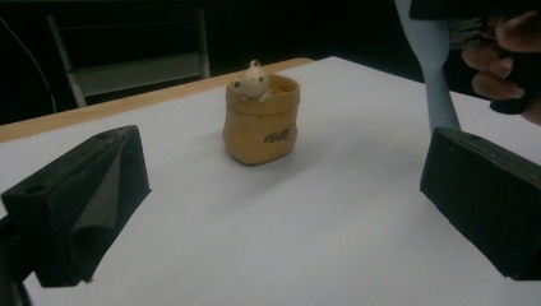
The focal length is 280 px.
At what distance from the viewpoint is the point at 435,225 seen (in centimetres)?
23.8

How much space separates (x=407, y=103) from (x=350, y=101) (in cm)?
9.7

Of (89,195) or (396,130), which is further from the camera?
(396,130)

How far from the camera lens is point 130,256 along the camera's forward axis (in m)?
0.20

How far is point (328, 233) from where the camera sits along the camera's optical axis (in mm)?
226

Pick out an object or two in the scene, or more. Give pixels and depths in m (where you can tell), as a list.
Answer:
- pot (262, 120): 0.268 m
- brush handle (435, 77)

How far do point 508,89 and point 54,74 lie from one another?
1.71m

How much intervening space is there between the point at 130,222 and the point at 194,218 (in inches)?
2.02

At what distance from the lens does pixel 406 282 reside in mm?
192

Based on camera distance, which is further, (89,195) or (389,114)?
(389,114)

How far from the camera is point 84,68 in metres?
1.41

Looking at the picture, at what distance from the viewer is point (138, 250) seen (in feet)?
0.67

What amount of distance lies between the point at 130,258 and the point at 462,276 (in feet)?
0.79

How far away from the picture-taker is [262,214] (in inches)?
9.46

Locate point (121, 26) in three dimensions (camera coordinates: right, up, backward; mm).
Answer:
(-793, 681, -1444)

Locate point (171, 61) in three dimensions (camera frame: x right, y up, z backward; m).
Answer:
(-0.615, 0.571, -1.682)

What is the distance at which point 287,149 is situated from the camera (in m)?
0.31

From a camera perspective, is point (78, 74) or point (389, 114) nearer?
point (389, 114)
